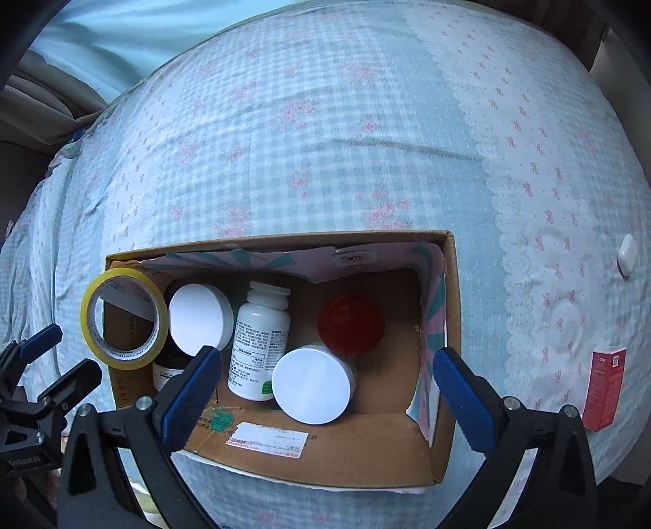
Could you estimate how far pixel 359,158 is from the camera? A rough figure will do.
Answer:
23 centimetres.
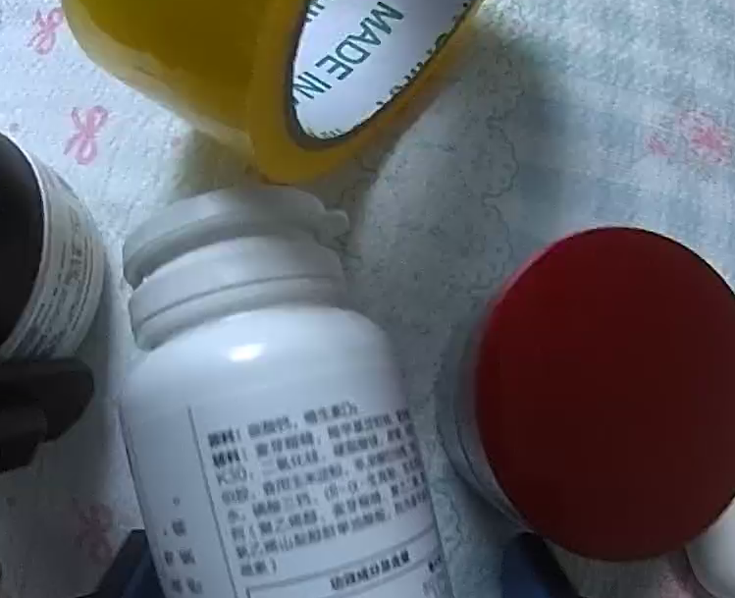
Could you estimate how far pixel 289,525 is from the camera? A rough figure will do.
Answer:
7 centimetres.
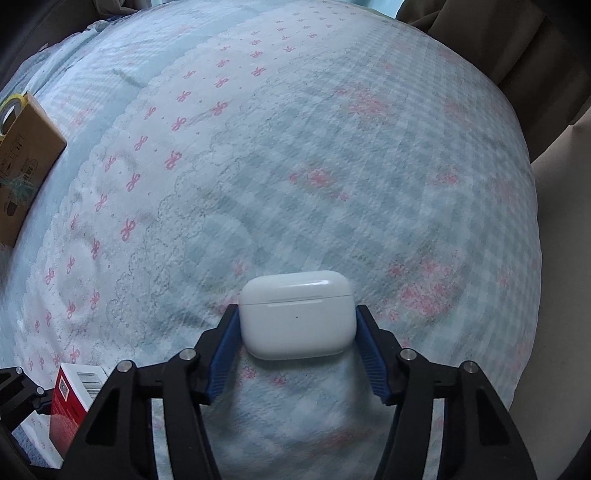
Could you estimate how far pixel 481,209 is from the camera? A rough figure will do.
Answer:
14 centimetres.
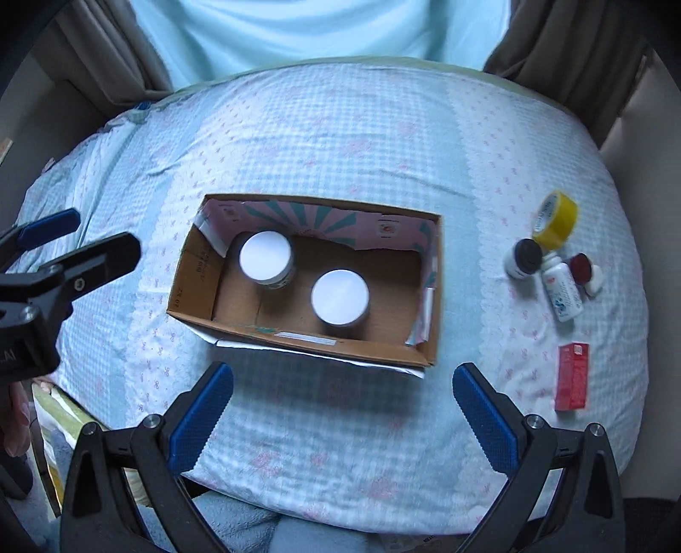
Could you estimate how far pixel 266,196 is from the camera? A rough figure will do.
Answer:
29 centimetres.
